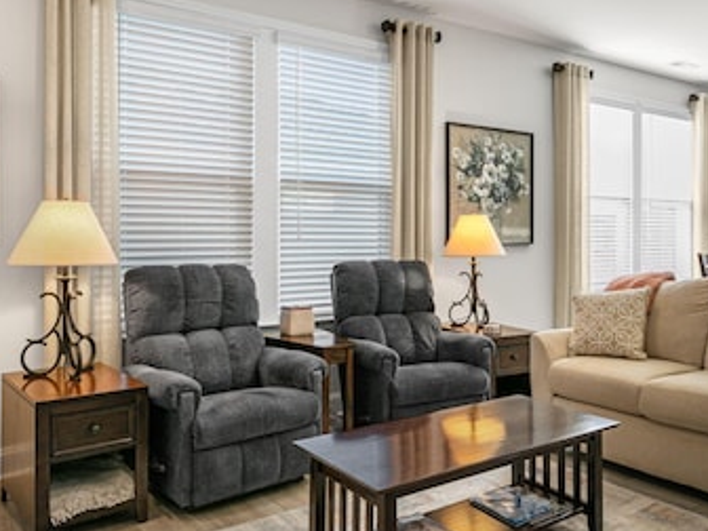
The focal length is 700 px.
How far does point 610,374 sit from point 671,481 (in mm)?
555

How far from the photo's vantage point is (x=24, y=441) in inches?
119

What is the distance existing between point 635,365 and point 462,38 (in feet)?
9.36

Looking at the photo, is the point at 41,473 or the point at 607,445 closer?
the point at 41,473

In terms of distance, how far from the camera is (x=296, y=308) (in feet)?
13.3

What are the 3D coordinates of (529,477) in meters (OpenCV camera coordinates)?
(0.78, 0.93, 3.06)

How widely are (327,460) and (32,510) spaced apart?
4.28 feet

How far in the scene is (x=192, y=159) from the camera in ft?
13.5

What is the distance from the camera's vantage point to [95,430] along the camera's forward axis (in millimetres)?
3009

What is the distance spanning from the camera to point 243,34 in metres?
4.24

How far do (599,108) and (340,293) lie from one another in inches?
136

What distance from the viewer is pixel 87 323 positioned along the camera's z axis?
12.3ft

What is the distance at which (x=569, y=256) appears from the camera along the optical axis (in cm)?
564

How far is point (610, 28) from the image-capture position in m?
5.13

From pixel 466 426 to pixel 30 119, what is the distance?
2624 mm

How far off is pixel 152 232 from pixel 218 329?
2.34 ft

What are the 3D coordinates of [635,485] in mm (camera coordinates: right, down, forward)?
(1347, 1048, 3263)

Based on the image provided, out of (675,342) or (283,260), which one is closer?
(675,342)

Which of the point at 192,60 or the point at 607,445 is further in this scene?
the point at 192,60

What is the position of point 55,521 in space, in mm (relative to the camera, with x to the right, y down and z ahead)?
(-1143, 989, 2933)

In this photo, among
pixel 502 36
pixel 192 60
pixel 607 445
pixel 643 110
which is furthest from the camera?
pixel 643 110

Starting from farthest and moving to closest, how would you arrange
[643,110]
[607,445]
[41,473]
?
[643,110], [607,445], [41,473]

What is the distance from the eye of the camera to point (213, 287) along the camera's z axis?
148 inches
